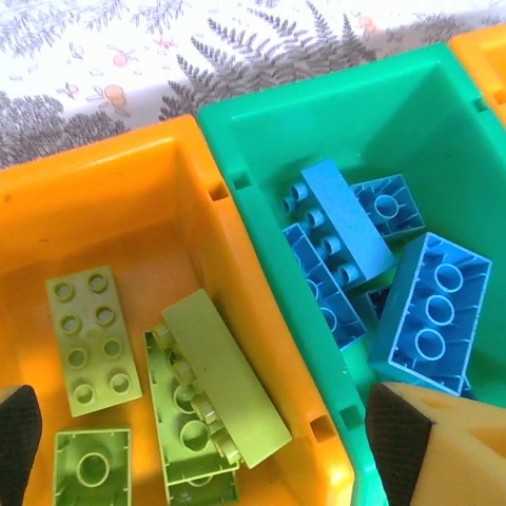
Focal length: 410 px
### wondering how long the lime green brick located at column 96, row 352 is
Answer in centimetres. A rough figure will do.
My estimate is 6 centimetres.

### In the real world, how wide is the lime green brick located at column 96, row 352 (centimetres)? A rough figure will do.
Around 3 centimetres, I'd say.

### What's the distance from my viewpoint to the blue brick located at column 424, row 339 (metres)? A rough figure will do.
It's about 0.17 metres away.

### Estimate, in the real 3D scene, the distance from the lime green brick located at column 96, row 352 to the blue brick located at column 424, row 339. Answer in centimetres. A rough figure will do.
Roughly 14 centimetres in a straight line.

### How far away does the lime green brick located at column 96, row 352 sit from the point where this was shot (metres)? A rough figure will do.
That's 0.19 metres.

